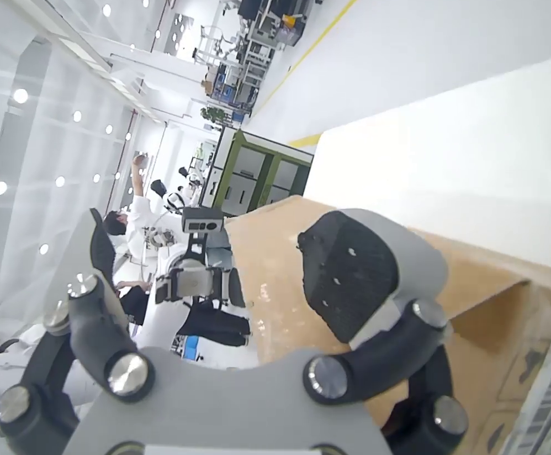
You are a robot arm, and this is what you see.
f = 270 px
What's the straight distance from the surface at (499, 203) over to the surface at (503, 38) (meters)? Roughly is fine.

1.22 m.

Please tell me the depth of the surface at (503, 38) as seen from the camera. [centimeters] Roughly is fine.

100 cm.

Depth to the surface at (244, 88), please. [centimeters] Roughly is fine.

524 cm.

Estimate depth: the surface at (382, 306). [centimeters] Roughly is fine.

8 cm.

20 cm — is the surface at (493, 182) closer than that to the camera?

No.

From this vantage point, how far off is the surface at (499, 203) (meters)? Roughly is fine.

0.29 m.

